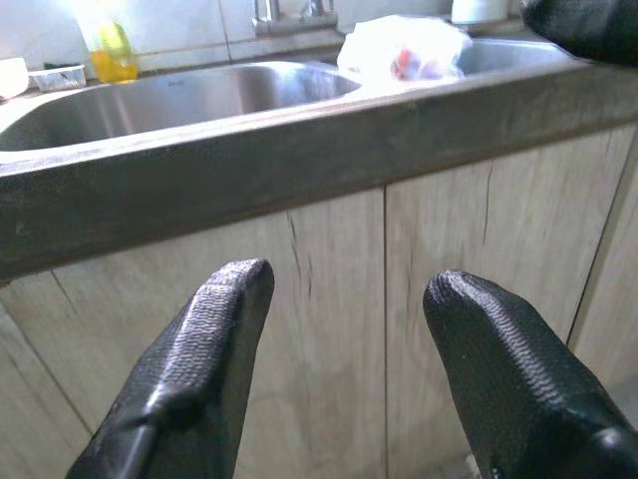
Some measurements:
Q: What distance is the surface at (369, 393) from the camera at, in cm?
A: I'd estimate 65.0 cm.
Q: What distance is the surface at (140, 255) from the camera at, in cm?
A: I'd estimate 40.6 cm.
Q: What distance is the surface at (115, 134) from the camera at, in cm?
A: I'd estimate 75.4 cm.
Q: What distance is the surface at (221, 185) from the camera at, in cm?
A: I'd estimate 37.7 cm.
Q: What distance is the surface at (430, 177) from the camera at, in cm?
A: I'd estimate 47.2 cm.
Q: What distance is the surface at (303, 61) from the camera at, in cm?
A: I'd estimate 77.0 cm.
